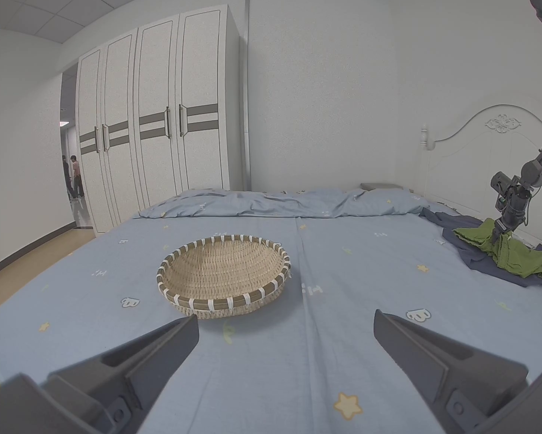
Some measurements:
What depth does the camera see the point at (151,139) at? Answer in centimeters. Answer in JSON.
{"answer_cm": 132.2}
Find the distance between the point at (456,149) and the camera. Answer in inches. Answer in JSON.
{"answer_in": 34.6}
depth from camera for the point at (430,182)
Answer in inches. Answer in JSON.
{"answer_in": 45.9}
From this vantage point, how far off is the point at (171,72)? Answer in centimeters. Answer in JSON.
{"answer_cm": 116.7}
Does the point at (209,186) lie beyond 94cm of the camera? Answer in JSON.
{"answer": true}
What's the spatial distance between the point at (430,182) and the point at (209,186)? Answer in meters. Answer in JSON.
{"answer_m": 1.688}
